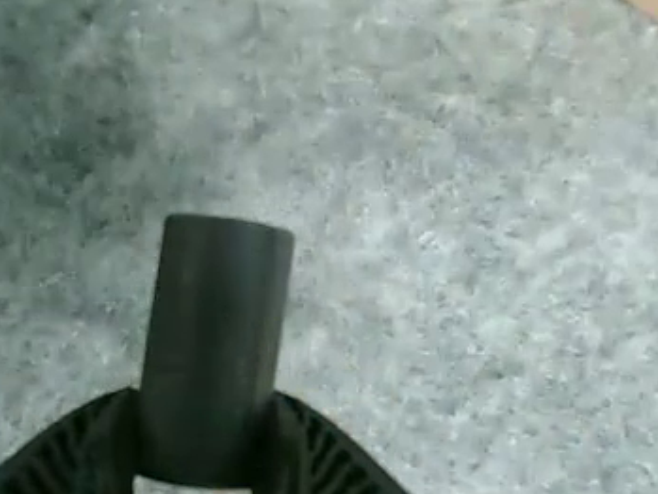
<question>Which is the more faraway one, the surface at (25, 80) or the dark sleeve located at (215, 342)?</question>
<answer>The surface at (25, 80)</answer>
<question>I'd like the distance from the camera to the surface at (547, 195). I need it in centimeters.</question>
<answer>Around 22.3 centimeters</answer>
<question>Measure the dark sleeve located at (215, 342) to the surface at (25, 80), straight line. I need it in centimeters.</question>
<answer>Around 9.9 centimeters</answer>
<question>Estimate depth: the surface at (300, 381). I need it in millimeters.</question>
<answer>Around 197 millimeters</answer>
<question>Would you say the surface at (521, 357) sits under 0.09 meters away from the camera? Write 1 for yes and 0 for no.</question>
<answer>0</answer>
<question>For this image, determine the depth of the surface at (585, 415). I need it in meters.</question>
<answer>Around 0.219 meters</answer>
